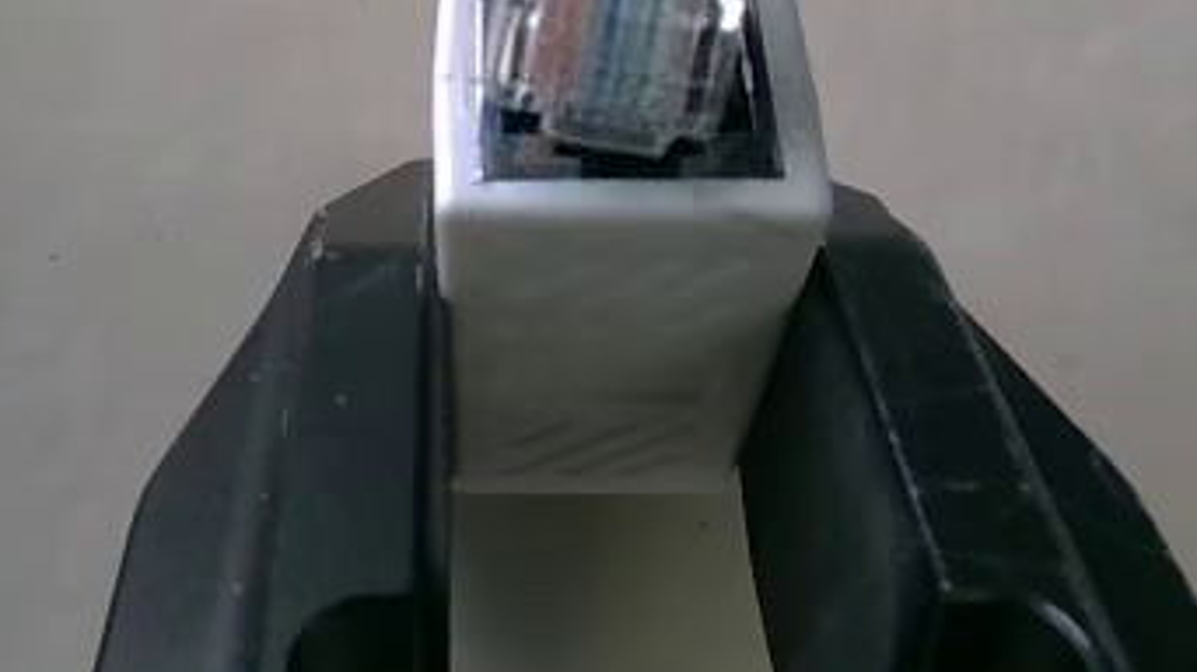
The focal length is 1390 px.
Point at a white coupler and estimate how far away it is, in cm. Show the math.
Position in the image: (624, 278)
Edge pixels: (435, 229), (827, 229)
Apparent size = 827 - 435 = 392 px
Physical size ≈ 2.1 cm
Distance = focal length × physical size / apparent size = 1390 × 2.1 / 392 = 7.4 cm
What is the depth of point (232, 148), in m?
0.111
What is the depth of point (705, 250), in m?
0.075
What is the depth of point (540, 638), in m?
0.090
